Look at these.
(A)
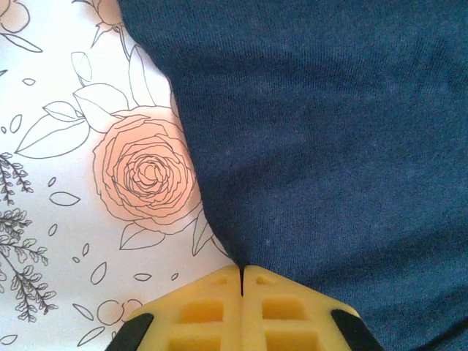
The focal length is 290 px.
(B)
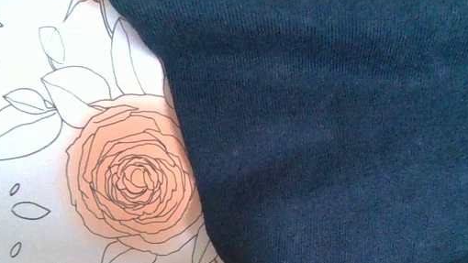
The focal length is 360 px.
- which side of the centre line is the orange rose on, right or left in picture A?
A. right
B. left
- B
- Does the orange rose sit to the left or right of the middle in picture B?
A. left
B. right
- A
